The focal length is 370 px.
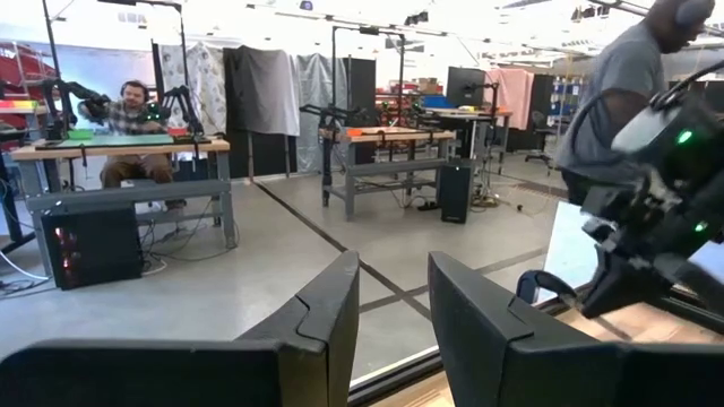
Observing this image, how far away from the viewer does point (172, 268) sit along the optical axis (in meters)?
2.704

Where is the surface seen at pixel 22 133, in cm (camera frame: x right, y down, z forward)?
(-253.2, -53.7, 268.1)

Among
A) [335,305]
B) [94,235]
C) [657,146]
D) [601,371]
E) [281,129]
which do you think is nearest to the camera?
[601,371]

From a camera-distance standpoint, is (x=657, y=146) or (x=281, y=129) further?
(x=281, y=129)

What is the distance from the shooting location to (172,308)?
2.212 meters

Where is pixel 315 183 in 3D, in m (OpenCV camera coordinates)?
(-0.702, -0.325, 5.226)

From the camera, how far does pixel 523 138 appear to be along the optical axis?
17.987 feet

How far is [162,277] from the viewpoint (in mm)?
2568

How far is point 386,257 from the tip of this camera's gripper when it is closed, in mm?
2876

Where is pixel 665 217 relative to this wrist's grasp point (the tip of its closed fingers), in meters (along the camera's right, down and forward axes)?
(0.282, -0.008, 0.241)

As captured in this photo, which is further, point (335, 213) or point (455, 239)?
point (335, 213)

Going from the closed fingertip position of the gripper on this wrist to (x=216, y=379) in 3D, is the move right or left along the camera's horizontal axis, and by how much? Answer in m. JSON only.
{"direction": "left", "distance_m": 0.024}

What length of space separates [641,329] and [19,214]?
13.149 ft

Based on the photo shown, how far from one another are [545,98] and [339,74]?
9.363 ft

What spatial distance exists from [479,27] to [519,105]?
48.40 inches

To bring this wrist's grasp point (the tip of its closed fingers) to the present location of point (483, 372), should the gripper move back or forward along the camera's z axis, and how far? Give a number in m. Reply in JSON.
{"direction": "back", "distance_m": 0.041}

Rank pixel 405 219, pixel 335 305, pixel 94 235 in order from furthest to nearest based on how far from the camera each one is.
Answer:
pixel 405 219, pixel 94 235, pixel 335 305

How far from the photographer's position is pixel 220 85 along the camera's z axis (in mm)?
3951

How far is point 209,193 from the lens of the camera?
2917 millimetres

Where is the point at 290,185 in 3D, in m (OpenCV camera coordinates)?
(-1.026, -0.285, 5.074)

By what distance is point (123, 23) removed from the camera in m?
3.614

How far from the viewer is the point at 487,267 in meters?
2.803

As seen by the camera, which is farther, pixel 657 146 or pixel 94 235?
pixel 94 235

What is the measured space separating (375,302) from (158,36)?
354.2 cm

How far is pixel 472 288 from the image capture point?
0.258ft

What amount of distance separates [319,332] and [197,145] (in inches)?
105.63

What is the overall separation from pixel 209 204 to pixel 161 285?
1021mm
